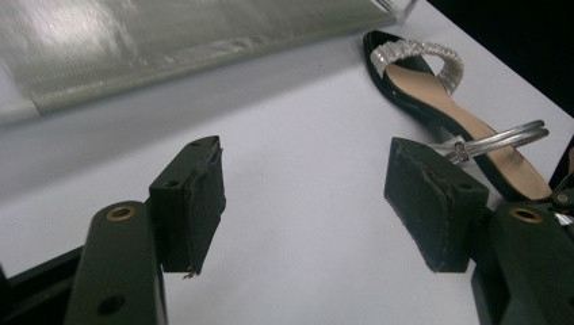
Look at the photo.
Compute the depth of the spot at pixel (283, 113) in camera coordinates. 24.5cm
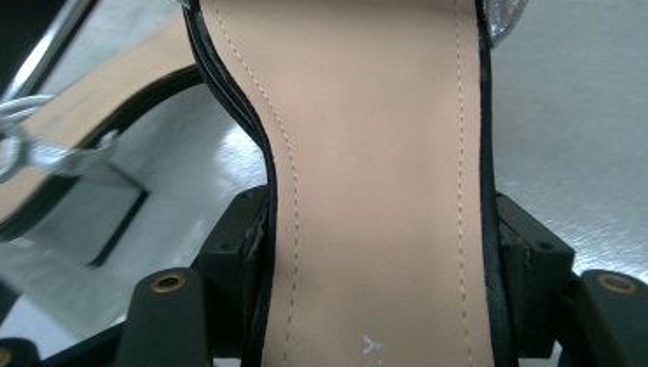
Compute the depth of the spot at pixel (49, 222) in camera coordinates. 17.6cm
